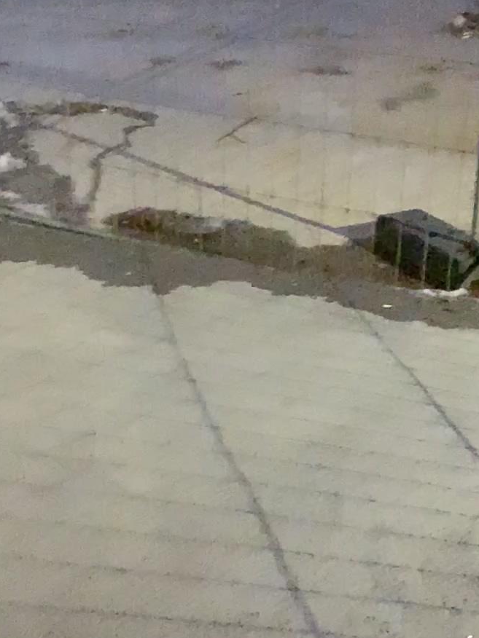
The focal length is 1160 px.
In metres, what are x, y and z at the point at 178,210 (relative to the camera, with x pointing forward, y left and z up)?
(4.70, 0.25, 0.44)

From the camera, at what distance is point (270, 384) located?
3.43 metres

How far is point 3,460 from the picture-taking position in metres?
3.02

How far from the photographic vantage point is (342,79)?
4126 millimetres

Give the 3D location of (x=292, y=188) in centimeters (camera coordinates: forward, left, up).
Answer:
(436, -20, 49)

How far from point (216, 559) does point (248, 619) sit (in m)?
0.23

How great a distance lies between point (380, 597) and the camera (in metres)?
2.40

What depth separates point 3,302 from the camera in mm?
4142

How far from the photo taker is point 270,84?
4.27 metres

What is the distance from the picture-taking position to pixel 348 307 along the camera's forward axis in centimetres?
402

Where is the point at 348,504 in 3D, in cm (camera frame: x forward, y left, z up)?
(276, -26, -45)

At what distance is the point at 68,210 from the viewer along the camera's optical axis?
498 centimetres

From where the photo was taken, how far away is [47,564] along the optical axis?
8.36 feet
